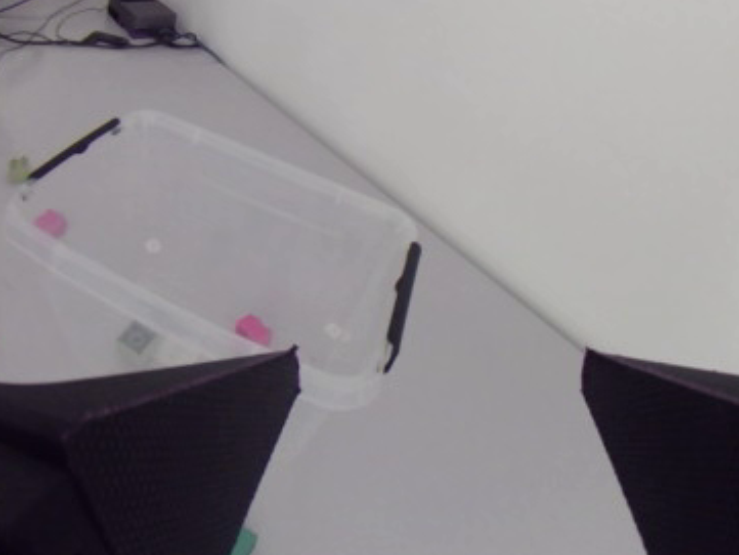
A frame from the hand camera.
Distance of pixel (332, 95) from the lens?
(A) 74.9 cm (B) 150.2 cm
A
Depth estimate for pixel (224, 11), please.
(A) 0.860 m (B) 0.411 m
A
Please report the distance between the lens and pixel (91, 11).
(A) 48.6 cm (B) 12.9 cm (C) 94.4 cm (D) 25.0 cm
C
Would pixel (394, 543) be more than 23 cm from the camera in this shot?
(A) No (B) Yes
B
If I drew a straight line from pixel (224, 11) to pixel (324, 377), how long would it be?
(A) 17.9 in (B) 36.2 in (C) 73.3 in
B
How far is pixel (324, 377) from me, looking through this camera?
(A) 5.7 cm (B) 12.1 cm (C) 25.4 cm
C
